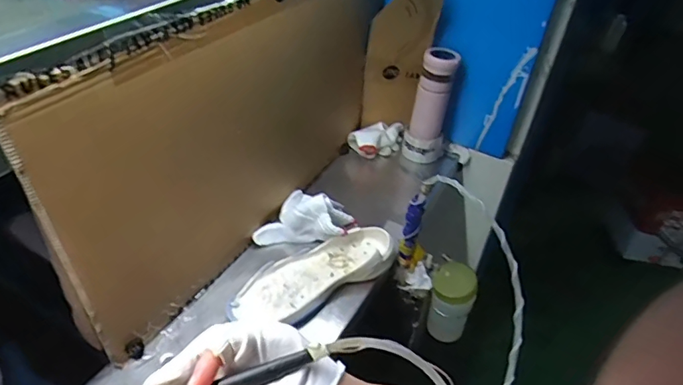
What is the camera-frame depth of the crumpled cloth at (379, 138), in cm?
105.6
